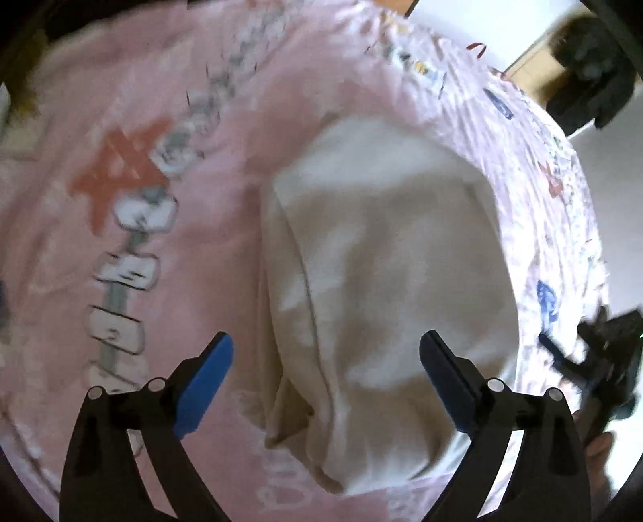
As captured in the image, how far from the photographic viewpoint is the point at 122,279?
170mm

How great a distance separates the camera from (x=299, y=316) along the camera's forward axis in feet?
0.558

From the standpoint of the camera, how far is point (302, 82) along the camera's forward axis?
268mm

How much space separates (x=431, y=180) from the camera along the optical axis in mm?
219

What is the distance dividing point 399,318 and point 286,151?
0.195m

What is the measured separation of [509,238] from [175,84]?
1.796ft

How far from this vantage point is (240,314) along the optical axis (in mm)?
200

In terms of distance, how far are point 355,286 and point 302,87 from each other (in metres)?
0.272

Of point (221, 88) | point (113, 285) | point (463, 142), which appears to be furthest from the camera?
point (463, 142)

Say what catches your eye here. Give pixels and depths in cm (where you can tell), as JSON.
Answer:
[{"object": "pink printed bedsheet", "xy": [152, 249], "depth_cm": 18.5}, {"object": "dark garment", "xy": [590, 68]}, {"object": "cream-white garment", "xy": [385, 281], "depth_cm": 18.0}]

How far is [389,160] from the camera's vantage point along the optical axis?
0.692 ft

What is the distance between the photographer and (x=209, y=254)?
0.654 ft

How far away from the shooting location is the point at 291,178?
191 mm

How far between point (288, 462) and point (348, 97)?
44.2 centimetres

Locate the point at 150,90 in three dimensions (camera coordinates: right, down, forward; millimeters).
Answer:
(-229, -234, 203)

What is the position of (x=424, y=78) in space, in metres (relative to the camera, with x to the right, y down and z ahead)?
(0.202, -0.377, 0.360)

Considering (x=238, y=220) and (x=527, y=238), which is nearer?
(x=238, y=220)

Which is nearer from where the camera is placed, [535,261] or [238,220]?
[238,220]
